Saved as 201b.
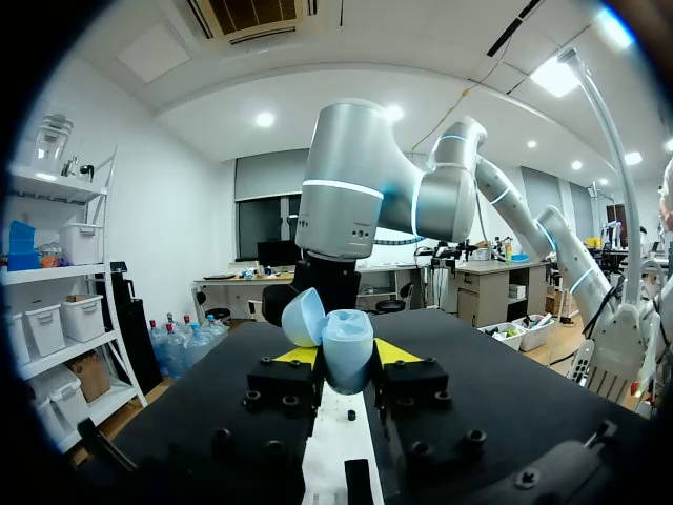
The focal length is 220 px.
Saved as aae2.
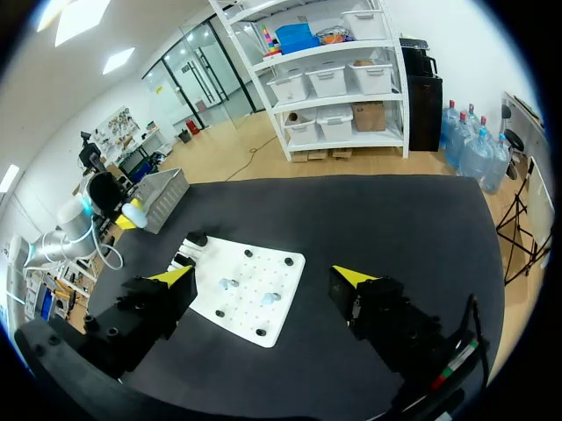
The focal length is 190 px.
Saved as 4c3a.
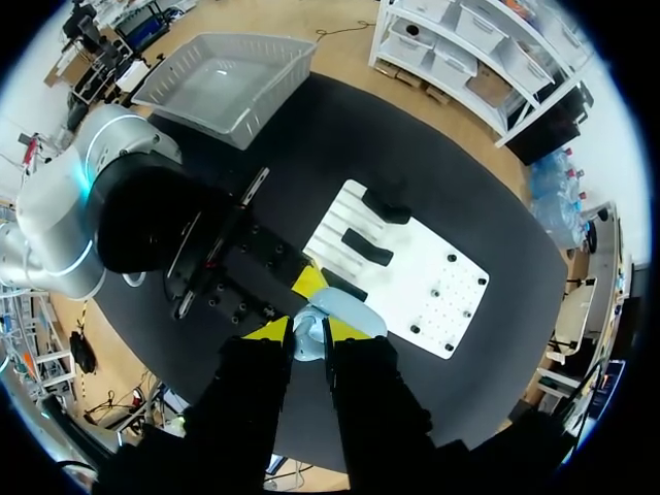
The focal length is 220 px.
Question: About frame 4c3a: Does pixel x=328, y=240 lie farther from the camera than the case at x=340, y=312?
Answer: yes

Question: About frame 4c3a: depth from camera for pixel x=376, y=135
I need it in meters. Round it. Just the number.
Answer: 0.3

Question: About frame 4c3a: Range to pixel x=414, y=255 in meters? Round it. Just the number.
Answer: 0.3

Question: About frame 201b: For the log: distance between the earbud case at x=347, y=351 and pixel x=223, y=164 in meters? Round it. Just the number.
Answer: 3.7

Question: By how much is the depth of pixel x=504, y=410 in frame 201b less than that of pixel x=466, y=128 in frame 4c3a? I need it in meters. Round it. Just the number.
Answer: 0.9

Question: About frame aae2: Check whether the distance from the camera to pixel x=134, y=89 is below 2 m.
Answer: no

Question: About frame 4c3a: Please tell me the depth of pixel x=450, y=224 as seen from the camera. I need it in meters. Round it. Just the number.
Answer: 0.3

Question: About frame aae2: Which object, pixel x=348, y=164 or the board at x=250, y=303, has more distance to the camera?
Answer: pixel x=348, y=164

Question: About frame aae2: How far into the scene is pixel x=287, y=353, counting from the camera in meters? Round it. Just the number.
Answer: 0.2

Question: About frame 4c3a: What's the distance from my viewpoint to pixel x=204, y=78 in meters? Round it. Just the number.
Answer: 0.3

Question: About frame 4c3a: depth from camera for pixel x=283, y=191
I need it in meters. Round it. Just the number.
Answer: 0.3

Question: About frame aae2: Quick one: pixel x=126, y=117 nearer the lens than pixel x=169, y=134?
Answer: yes

